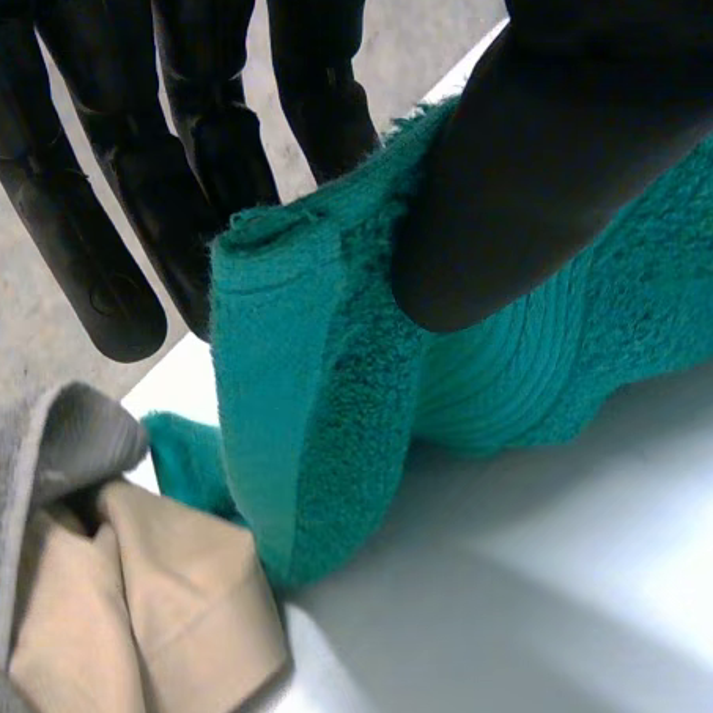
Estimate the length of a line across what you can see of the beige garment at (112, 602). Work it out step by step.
Physical size: about 9.6 cm
Opposite edges: (19, 602), (273, 602)
Apparent size = 273 - 19 = 254 px
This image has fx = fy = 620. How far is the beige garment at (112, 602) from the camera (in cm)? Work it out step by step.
Depth = focal length * physical size / apparent size = 620 * 9.6 / 254 = 23.4 cm
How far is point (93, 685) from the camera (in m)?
0.205
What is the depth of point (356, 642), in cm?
23.4
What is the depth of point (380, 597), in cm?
24.3
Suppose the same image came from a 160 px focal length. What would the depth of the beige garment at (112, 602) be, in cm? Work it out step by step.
Depth = focal length * physical size / apparent size = 160 * 9.6 / 254 = 6.0 cm
